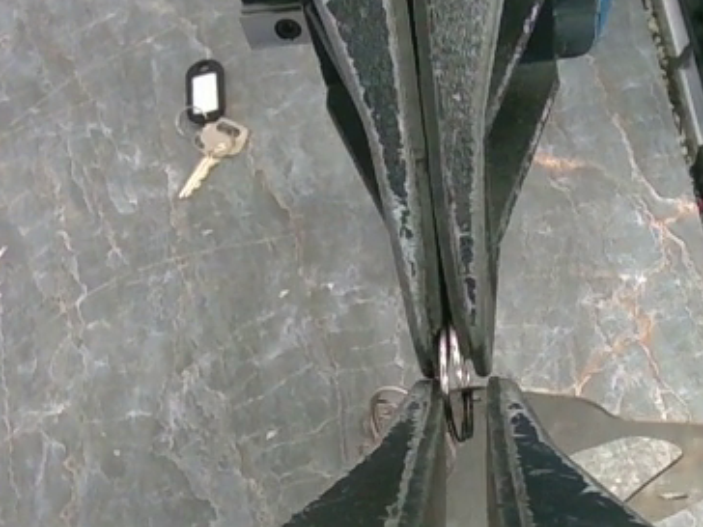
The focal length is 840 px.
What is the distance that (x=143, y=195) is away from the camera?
47.6 cm

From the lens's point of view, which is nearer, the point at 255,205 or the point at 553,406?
the point at 553,406

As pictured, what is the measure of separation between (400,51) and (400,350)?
0.29 m

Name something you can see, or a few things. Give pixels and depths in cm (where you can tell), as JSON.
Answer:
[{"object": "thin metal keyring", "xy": [458, 379]}, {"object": "black tag", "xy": [205, 91], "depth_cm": 49.6}]

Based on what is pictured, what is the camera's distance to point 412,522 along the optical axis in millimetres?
86

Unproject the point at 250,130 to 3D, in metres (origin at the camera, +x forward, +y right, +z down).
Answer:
(0.484, -0.055, -0.074)

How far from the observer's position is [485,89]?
0.430 feet

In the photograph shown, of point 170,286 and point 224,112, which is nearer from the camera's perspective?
point 170,286

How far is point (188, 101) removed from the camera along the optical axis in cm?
49.8

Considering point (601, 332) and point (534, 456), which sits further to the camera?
point (601, 332)

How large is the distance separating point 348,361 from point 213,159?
0.476 ft

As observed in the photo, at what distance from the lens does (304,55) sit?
502 millimetres

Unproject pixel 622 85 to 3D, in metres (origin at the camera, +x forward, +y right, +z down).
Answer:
(0.455, 0.152, -0.100)

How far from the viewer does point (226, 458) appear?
0.40 metres

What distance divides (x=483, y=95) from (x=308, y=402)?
0.958 feet

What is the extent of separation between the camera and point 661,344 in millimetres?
385

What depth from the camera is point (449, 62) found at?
129mm

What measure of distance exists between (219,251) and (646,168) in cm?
22.9
